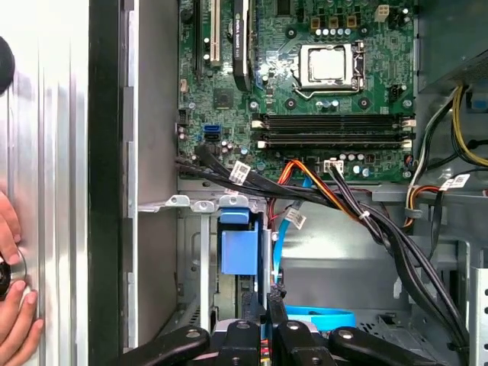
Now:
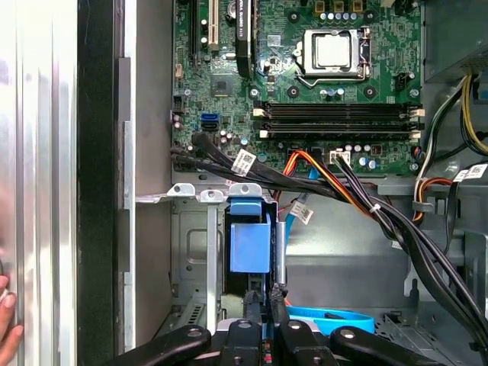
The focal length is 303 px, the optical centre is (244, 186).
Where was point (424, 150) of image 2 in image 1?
[417, 158]
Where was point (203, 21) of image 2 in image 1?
[206, 39]
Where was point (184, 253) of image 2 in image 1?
[189, 255]
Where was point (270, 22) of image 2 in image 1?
[268, 38]
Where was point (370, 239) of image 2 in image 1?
[365, 242]
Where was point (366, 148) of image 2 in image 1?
[360, 157]
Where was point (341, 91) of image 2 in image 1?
[336, 103]
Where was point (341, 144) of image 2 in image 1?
[336, 153]
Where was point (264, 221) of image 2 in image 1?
[252, 229]
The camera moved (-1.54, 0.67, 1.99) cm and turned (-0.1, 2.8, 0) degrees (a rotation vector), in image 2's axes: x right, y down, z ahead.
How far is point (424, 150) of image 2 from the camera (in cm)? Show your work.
In image 1: (417, 158)
Lens distortion: small
Corrected for the turn = (417, 158) rotated by (0.1, -2.8, 0) degrees = (398, 158)
Shift in x = 398 − 424 = -26 px
Pixels from centre = 398 − 244 = 154 px
Depth = (focal length × move right − pixels from centre × move ahead) / shift = (303 × (-1.54) − 154 × 1.99) / (-26) = (-466.62 − 306.46) / (-26) = -773.08 / (-26) = 29.7 cm
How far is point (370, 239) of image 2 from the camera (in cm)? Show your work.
In image 1: (365, 242)
Lens distortion: small
Corrected for the turn = (365, 242) rotated by (0.1, -2.8, 0) degrees = (348, 240)
Shift in x = 348 − 370 = -22 px
Pixels from centre = 348 − 244 = 104 px
Depth = (focal length × move right − pixels from centre × move ahead) / shift = (303 × (-1.54) − 104 × 1.99) / (-22) = (-466.62 − 206.96) / (-22) = -673.58 / (-22) = 30.6 cm
